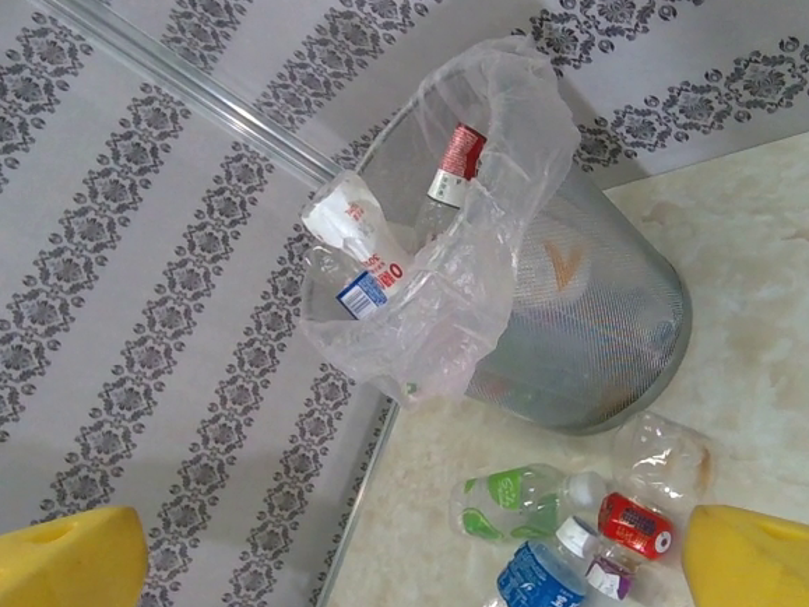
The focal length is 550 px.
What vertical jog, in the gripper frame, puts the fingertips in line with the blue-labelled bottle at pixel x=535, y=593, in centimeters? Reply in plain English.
For the arm to point straight at the blue-labelled bottle at pixel x=535, y=593, its up/down shift in the gripper frame is 31.3 cm down.

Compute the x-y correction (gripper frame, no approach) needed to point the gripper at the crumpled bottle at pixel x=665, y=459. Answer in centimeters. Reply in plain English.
The in-plane displacement from the gripper axis to the crumpled bottle at pixel x=665, y=459 amounts to 21.8 cm right and 23.2 cm down.

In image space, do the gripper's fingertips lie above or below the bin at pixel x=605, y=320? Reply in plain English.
The gripper's fingertips appear below the bin at pixel x=605, y=320 in the camera image.

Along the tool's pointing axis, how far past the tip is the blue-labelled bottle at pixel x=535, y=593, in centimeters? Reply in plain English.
Projected onto the approach axis, the distance from the fingertips to the blue-labelled bottle at pixel x=535, y=593 comes to 23.4 cm.

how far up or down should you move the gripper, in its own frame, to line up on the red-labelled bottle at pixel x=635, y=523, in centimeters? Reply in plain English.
For the arm to point straight at the red-labelled bottle at pixel x=635, y=523, its up/down shift in the gripper's frame is 23.9 cm down.

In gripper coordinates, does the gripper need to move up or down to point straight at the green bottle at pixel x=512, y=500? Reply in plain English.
To aim directly at the green bottle at pixel x=512, y=500, the end effector must shift, in its own frame, down.

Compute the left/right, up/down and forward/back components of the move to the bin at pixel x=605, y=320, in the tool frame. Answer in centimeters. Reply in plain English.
In the gripper frame, the offset from the fingertips to the bin at pixel x=605, y=320 is 15.7 cm right, 11.6 cm down and 33.0 cm forward.

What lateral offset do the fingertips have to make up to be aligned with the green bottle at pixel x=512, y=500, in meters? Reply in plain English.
Measured sideways from the fingers, the position of the green bottle at pixel x=512, y=500 is 0.094 m right.

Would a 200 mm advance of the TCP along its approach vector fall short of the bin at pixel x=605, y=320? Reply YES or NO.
YES

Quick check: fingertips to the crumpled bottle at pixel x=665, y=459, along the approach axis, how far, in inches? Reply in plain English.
The gripper's remaining advance to be level with the crumpled bottle at pixel x=665, y=459 is 11.8 in.

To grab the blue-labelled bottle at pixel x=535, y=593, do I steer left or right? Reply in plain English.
With respect to the fingers, the blue-labelled bottle at pixel x=535, y=593 is located on the right.

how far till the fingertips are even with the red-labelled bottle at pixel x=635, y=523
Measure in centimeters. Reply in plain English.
The forward offset of the red-labelled bottle at pixel x=635, y=523 from the gripper's fingertips along the approach axis is 23.5 cm.

